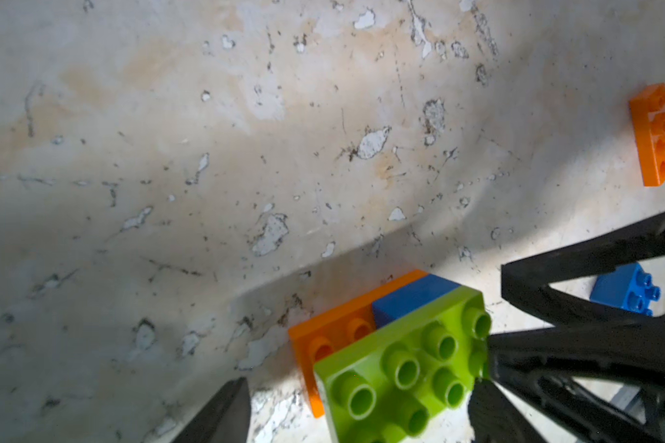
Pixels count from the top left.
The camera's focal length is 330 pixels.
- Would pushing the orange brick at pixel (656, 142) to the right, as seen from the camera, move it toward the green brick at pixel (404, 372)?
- no
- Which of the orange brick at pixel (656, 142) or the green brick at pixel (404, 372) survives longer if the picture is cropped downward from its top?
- the green brick
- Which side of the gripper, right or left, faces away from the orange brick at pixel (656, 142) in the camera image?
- left
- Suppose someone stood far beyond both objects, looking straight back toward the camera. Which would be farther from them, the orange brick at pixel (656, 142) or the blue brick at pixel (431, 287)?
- the blue brick
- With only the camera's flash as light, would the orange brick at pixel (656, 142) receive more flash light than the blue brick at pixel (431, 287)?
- no
